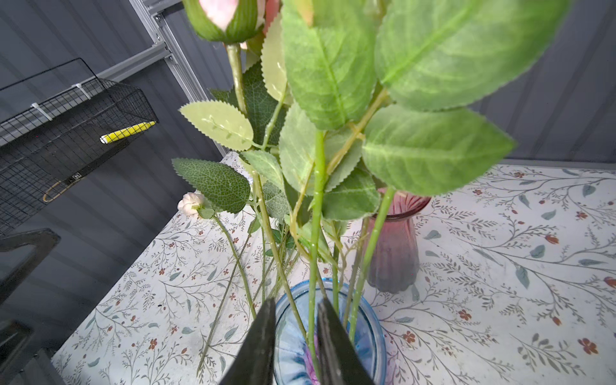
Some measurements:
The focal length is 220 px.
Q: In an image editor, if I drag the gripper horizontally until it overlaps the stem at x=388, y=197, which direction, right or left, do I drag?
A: right
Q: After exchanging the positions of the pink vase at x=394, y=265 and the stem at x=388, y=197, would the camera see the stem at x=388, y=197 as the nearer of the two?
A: no
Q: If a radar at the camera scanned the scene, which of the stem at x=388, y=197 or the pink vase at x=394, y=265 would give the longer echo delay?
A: the pink vase
